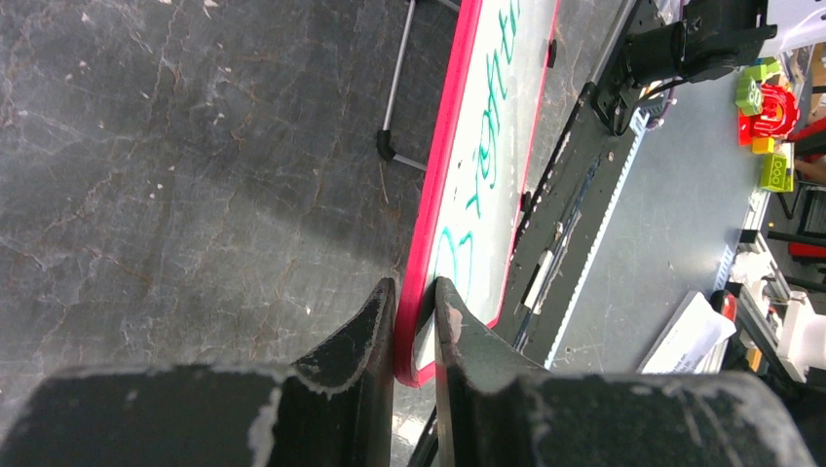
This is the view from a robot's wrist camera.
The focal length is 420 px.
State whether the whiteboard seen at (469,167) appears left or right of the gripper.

The answer is right.

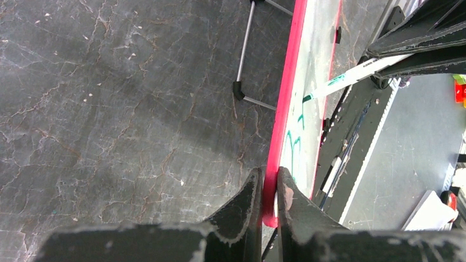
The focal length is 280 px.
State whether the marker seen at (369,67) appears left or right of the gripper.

The answer is right.

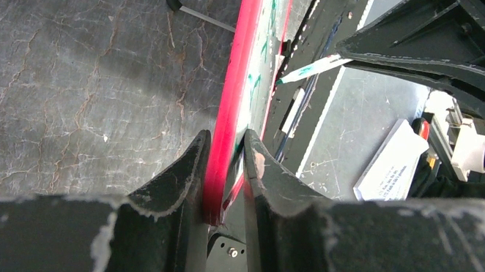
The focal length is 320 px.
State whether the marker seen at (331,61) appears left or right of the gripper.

The answer is right.

